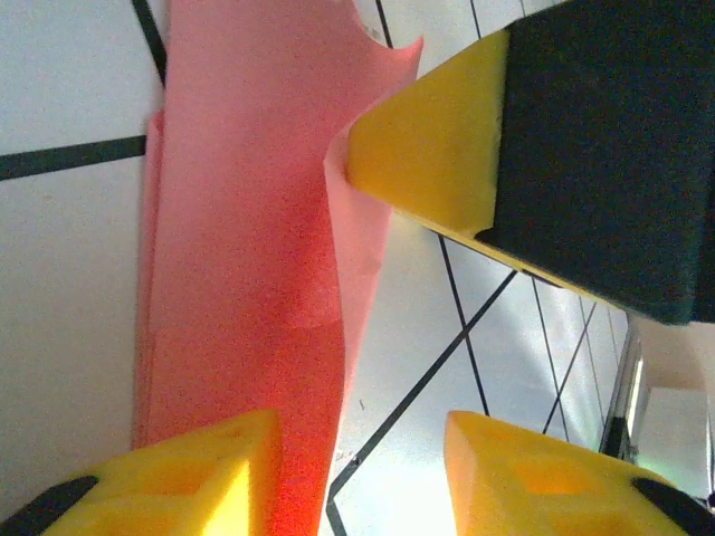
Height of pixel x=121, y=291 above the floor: 0.0 cm
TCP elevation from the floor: 2.8 cm
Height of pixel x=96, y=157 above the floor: 0.0 cm
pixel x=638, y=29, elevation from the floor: 8.3 cm
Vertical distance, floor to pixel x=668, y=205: 8.4 cm
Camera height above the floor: 8.9 cm
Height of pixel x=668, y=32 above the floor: 8.6 cm
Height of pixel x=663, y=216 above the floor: 8.3 cm
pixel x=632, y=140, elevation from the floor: 8.1 cm
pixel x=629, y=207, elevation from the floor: 7.9 cm
